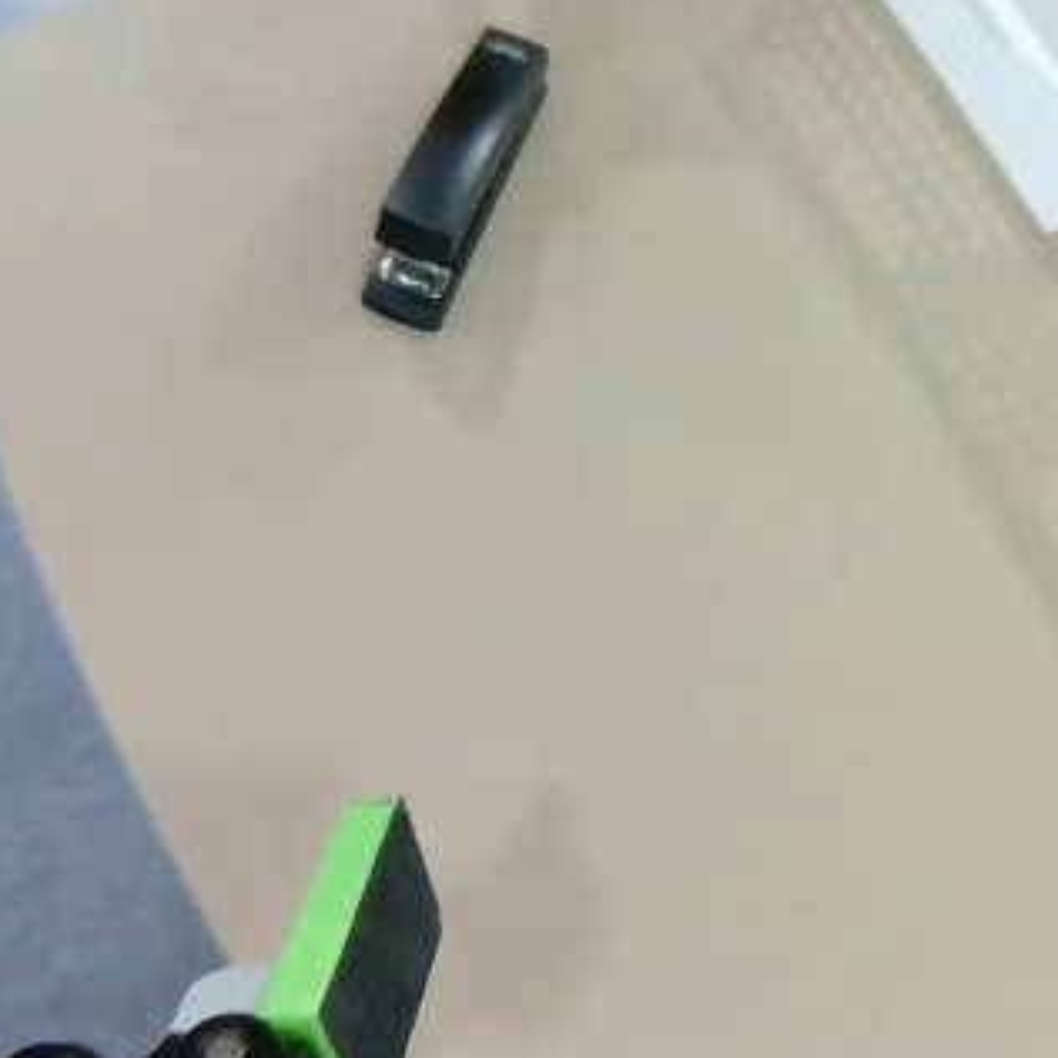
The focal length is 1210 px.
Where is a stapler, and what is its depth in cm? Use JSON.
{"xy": [467, 175], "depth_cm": 41.1}
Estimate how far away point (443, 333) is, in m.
0.454
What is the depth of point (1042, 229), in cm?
52.4
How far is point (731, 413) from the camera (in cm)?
46.8
